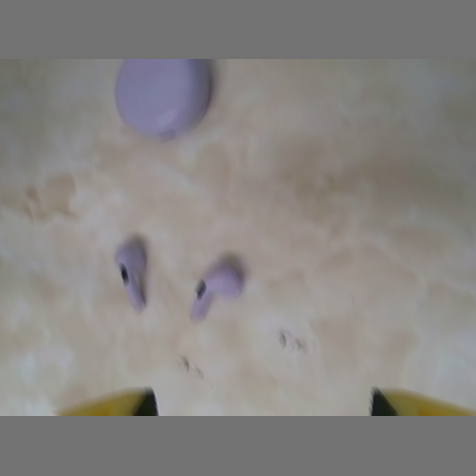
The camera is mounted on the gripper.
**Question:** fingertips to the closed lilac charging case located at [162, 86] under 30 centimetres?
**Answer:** Yes.

